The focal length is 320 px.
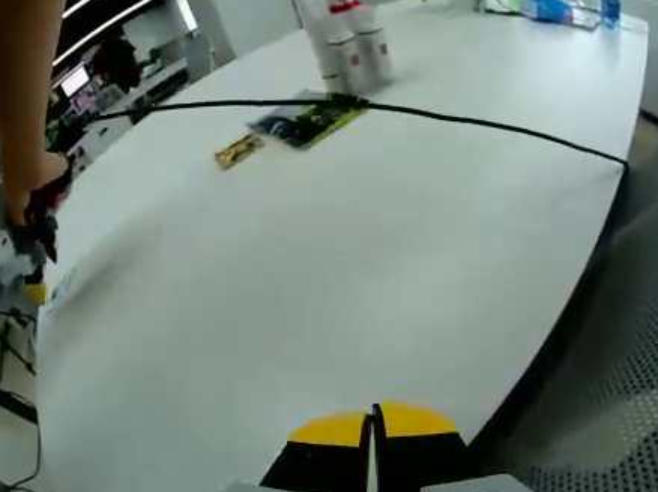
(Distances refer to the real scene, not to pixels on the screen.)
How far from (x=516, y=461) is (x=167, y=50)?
398.7cm

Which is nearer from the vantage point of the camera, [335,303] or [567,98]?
[335,303]

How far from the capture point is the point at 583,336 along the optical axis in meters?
0.127

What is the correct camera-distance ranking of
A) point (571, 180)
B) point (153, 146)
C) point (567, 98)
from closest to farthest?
point (571, 180) < point (567, 98) < point (153, 146)

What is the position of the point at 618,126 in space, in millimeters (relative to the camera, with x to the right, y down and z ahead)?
(306, -137, 219)

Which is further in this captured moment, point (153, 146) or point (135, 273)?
point (153, 146)

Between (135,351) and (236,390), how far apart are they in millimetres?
117

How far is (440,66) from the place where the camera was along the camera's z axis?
40.3cm

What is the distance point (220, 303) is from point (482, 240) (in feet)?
0.624

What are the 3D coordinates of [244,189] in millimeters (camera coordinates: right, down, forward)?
(-88, -58, 319)

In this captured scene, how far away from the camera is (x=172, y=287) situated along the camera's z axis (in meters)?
0.257

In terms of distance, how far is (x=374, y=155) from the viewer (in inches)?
11.31

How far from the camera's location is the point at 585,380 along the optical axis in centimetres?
11.2

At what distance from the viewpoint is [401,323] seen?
17.2cm

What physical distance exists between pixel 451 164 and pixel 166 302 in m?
0.270

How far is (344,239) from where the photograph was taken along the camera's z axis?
0.228 m

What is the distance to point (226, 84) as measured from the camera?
71.6cm

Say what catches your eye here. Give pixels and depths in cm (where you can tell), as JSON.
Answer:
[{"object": "black cable", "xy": [449, 119]}, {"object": "small gold sachet", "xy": [238, 153], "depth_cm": 38.3}, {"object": "green flat packet", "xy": [311, 123], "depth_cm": 36.5}]
